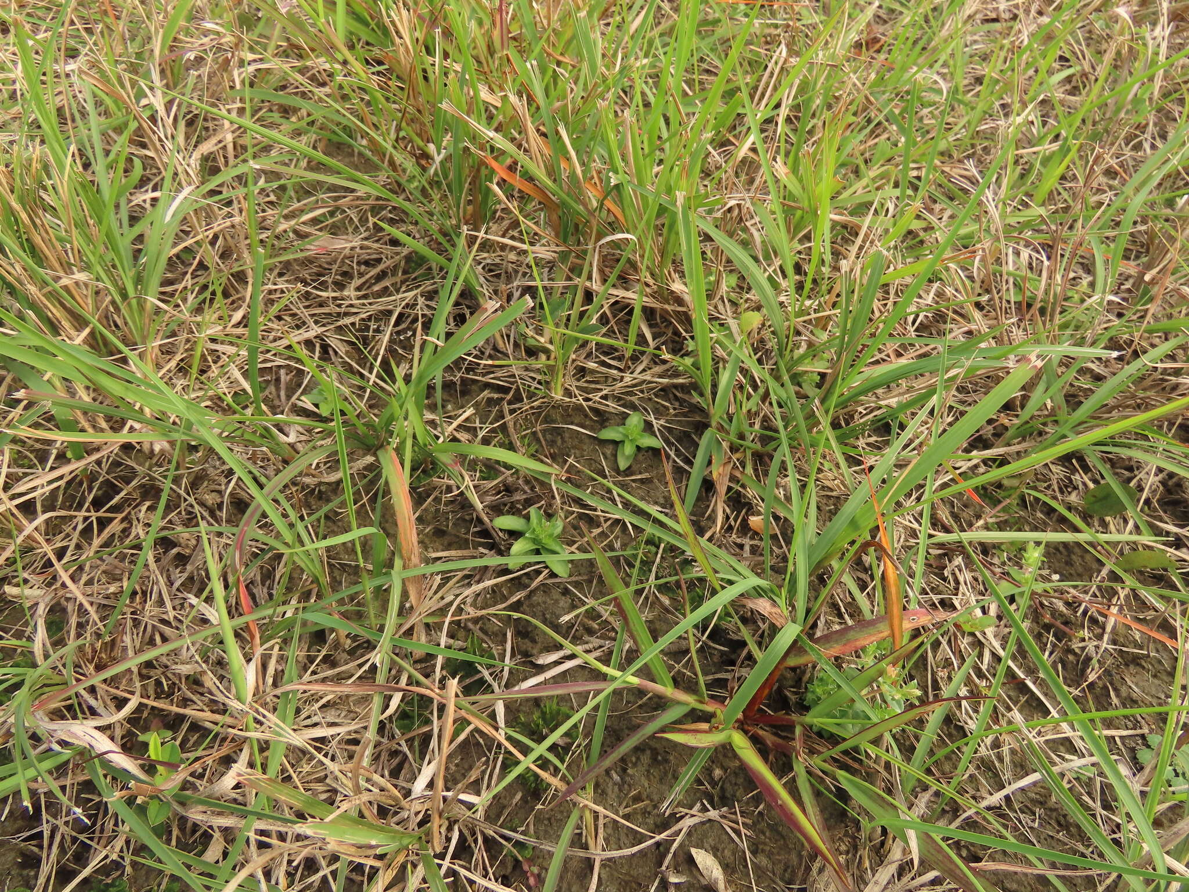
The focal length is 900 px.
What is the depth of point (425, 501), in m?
0.461
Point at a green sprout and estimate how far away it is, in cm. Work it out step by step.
Location: (535, 540)
Edge pixels: (502, 516), (568, 566)
Apparent span = sqrt((568 - 502)^2 + (566 - 516)^2) = 83 px
Physical span ≈ 4.1 cm
Distance = focal length * physical span / apparent span = 900 * 4.1 / 83 = 44.5 cm
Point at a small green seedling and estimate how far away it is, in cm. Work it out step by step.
Location: (161, 774)
Edge pixels: (155, 827), (163, 732)
Apparent span = sqrt((163 - 155)^2 + (827 - 732)^2) = 95 px
Physical span ≈ 4.0 cm
Distance = focal length * physical span / apparent span = 900 * 4.0 / 95 = 37.9 cm
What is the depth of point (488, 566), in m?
0.453
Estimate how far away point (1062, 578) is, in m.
0.483
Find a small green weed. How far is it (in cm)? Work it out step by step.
Location: (851, 709)
Edge pixels: (811, 722), (911, 680)
Apparent span = sqrt((911 - 811)^2 + (722 - 680)^2) = 108 px
Physical span ≈ 4.9 cm
Distance = focal length * physical span / apparent span = 900 * 4.9 / 108 = 40.8 cm
